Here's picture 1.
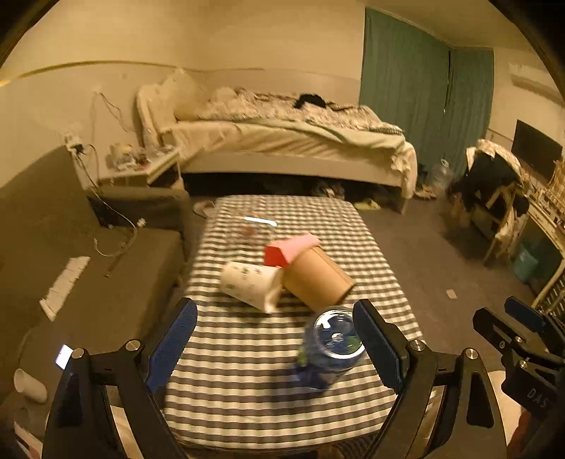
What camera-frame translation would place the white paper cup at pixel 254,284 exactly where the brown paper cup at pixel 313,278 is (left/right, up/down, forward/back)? 3.3 inches to the right, 0.3 inches up, 0.1 inches forward
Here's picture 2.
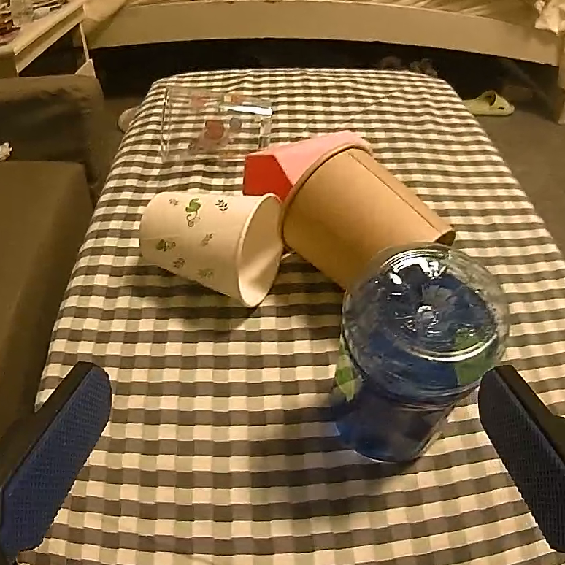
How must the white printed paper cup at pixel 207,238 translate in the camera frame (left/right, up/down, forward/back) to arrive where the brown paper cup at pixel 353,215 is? 3.4 inches to the right, 0.5 inches up, 0.0 inches forward
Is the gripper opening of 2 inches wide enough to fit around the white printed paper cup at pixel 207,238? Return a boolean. false
